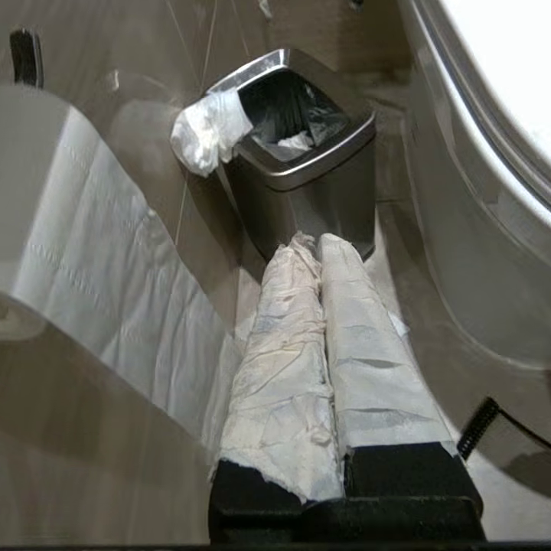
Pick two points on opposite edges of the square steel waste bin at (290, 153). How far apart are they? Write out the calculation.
Physical size: about 18.2 cm
Edge pixels: (235, 154), (374, 152)
Size in pixels = sqrt((374 - 235)^2 + (154 - 152)^2) = 139 px
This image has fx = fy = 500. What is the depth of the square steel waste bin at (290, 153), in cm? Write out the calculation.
Depth = focal length * physical size / size in pixels = 500 * 18.2 / 139 = 65.5 cm
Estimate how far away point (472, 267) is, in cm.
62.6
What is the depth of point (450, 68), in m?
0.455
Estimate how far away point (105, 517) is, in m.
0.413
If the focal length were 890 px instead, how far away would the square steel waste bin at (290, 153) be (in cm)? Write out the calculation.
Depth = focal length * physical size / size in pixels = 890 * 18.2 / 139 = 116.5 cm
